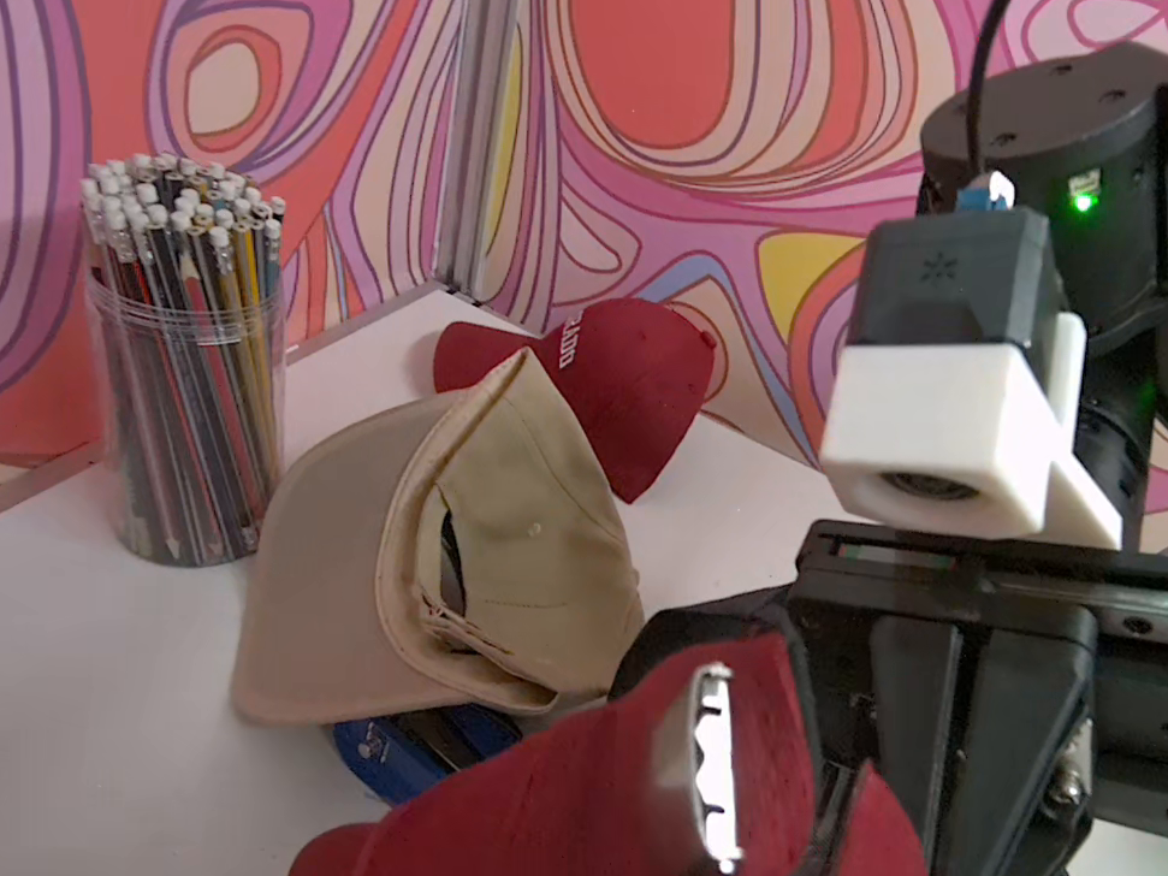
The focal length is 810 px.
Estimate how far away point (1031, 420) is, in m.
0.13
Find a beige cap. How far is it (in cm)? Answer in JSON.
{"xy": [361, 637], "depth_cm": 40.2}
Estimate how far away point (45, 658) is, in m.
0.39
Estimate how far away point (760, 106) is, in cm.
68.7
